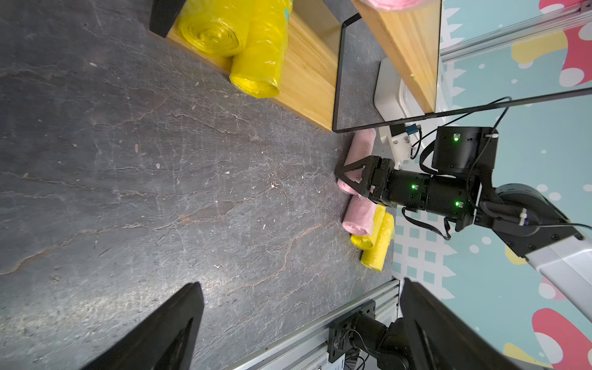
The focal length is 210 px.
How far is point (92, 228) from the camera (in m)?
0.164
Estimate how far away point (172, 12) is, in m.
0.156
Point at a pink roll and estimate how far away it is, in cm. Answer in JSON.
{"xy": [358, 220], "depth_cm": 40.3}
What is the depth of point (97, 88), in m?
0.165
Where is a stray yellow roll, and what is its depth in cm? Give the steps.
Position in the image: (373, 257)
Endpoints: (370, 268), (386, 213)
Apparent size = √((386 − 370)² + (268 − 213)²) = 57 px
Real size ≈ 12.6 cm
Distance from the camera = focal length × real size / apparent size = 210 × 12.6 / 57 = 46.4 cm
